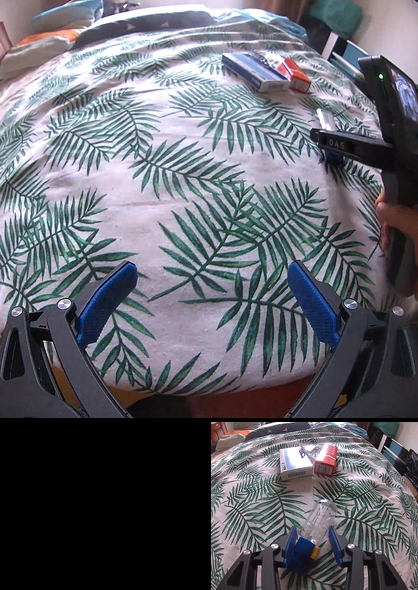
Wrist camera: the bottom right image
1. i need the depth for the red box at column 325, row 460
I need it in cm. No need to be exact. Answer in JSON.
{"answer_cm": 18}
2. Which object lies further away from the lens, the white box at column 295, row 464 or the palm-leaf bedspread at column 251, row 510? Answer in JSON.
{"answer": "white box"}
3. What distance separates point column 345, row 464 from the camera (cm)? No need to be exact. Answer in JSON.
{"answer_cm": 24}
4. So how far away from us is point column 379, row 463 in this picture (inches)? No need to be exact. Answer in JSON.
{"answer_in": 11}
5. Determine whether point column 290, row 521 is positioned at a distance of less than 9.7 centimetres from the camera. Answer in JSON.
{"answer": false}
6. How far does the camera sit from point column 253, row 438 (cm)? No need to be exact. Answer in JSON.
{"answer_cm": 53}
